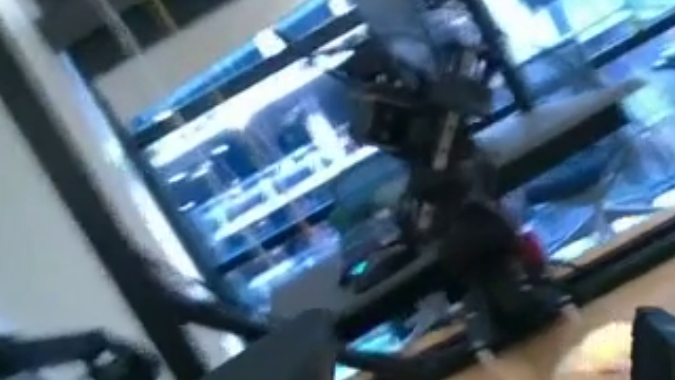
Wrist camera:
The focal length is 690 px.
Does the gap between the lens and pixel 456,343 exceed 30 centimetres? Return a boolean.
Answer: true
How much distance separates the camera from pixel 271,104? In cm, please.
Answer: 341.9 centimetres
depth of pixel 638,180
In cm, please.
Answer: 314.9 centimetres
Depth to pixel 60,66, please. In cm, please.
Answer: 348.6 centimetres
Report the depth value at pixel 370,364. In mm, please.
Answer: 790 millimetres
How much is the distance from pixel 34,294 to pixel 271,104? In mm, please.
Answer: 1340 millimetres
